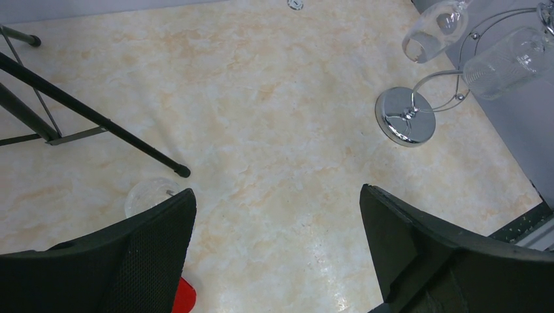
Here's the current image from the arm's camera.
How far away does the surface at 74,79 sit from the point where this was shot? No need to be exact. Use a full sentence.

The surface at 74,79 is at a depth of 49 cm.

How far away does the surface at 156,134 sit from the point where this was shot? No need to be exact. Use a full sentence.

The surface at 156,134 is at a depth of 49 cm.

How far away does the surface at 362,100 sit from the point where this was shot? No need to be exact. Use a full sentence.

The surface at 362,100 is at a depth of 64 cm.

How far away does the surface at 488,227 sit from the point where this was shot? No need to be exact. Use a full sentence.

The surface at 488,227 is at a depth of 60 cm.

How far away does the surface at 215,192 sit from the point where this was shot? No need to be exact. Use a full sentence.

The surface at 215,192 is at a depth of 48 cm.

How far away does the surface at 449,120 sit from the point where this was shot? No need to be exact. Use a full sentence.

The surface at 449,120 is at a depth of 68 cm.

